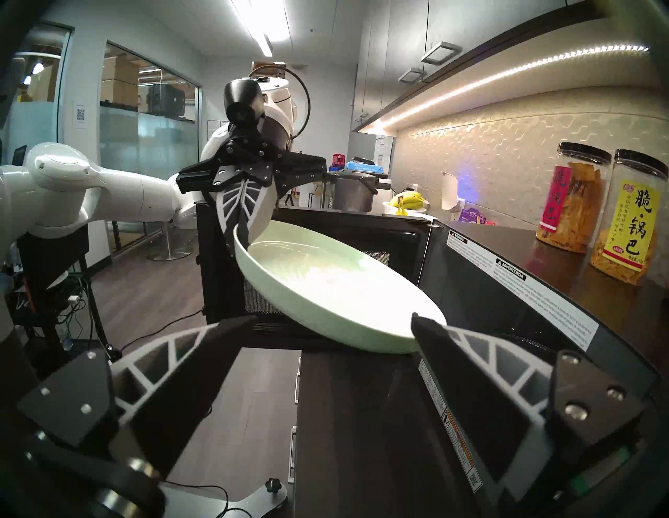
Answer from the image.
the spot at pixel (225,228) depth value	19 cm
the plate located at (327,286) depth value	22 cm
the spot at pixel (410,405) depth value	43 cm
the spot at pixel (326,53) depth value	393 cm
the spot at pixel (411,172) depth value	158 cm
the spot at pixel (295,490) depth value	29 cm
